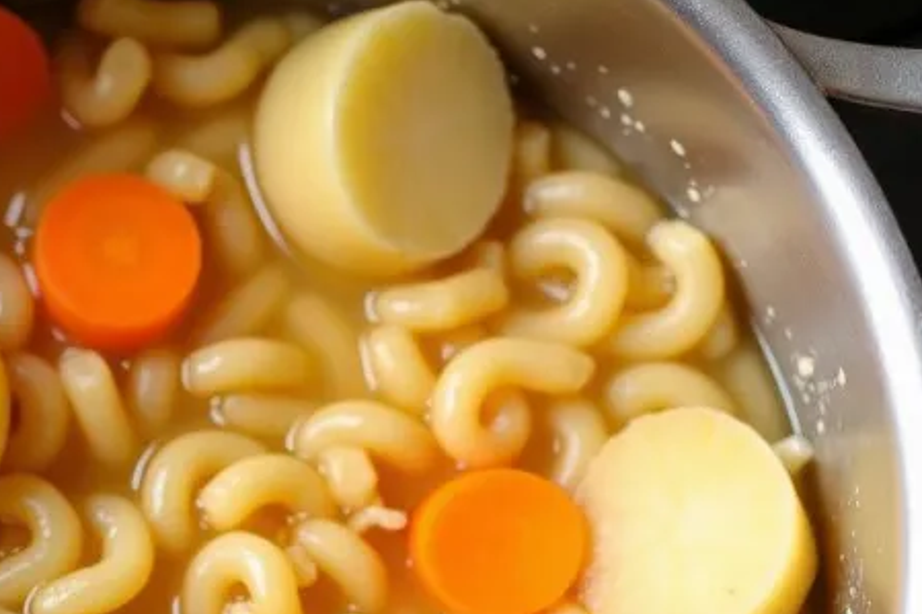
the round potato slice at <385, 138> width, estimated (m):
0.038
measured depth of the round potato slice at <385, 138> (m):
0.462
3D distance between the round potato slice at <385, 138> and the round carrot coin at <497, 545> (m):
0.061
